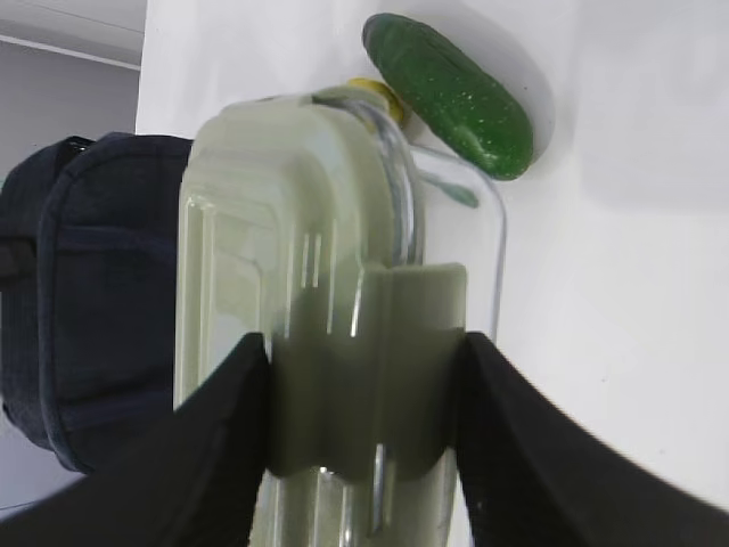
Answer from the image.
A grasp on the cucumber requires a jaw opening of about 43 mm.
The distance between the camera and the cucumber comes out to 310 mm.
